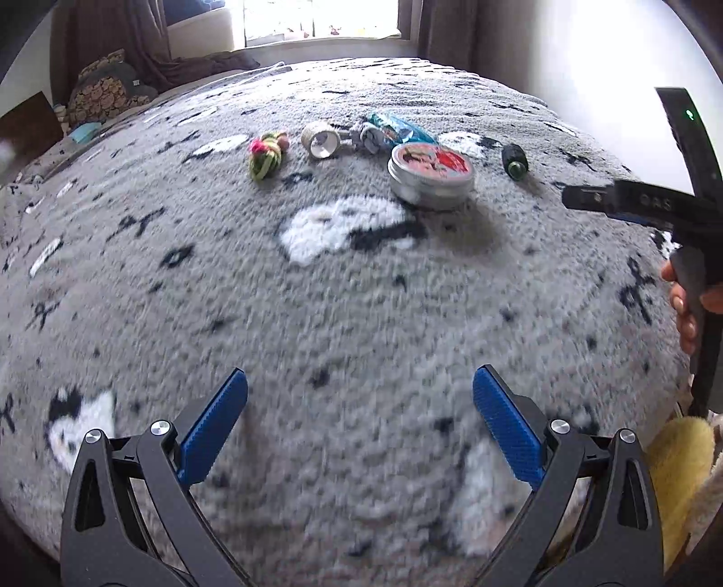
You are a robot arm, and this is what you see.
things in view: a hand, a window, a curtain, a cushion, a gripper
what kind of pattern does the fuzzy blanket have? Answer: it's grey with scattered white and black patches and small dark marks.
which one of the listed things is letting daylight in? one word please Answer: window
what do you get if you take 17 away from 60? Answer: forty-three
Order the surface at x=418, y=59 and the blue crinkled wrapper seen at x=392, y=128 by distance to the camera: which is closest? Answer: the blue crinkled wrapper seen at x=392, y=128
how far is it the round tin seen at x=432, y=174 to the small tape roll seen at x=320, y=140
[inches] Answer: 4.8 in
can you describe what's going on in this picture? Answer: a gripper with two padded jaws is pointed at a soft, fuzzy surface with a few small objects sitting on it. a hand on the right is holding a black device, and there's a bright window at the back.
